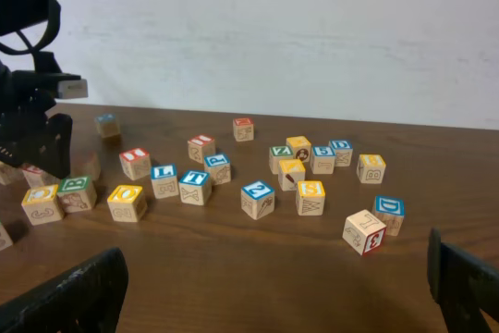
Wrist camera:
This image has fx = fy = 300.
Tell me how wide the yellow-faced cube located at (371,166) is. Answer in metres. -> 0.037 metres.
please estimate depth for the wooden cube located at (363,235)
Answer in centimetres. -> 30.1 centimetres.
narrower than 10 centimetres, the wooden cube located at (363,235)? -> Yep.
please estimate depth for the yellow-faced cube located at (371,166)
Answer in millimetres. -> 405 millimetres.
